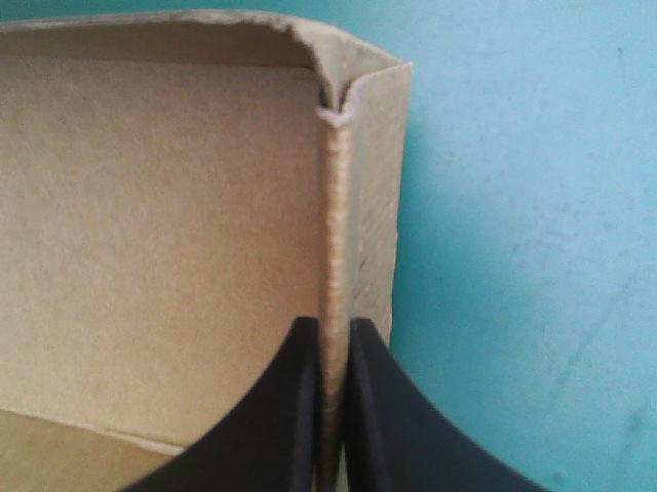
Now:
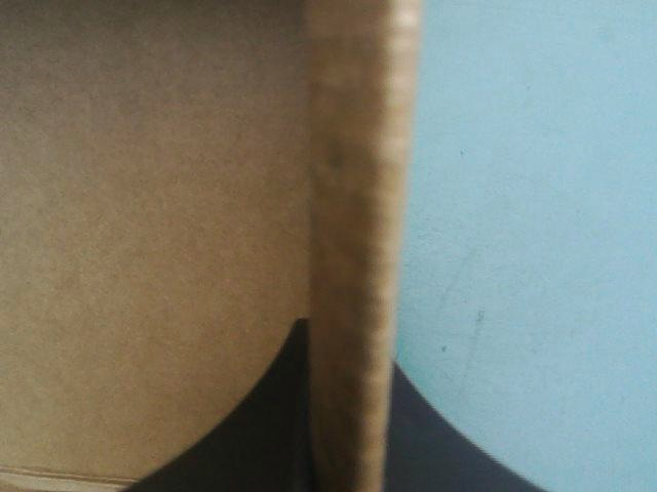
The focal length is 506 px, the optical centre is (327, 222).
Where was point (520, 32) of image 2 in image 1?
out of view
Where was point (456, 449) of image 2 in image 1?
on the gripper
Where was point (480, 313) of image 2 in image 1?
[638, 403]
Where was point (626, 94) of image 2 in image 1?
out of view
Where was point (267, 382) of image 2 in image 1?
on the gripper
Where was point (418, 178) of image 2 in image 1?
[520, 104]
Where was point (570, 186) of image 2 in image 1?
out of view
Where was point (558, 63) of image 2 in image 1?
out of view
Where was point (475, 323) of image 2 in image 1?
[624, 422]
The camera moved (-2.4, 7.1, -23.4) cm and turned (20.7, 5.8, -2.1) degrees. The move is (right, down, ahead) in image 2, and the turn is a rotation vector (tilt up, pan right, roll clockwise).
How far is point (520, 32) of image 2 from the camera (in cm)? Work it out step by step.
In image 1: out of view, so can't triangulate
Depth ≈ 48.7 cm
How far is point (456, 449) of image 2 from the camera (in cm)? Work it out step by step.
In image 1: it moves with the camera, so can't triangulate
Depth ≈ 7.0 cm
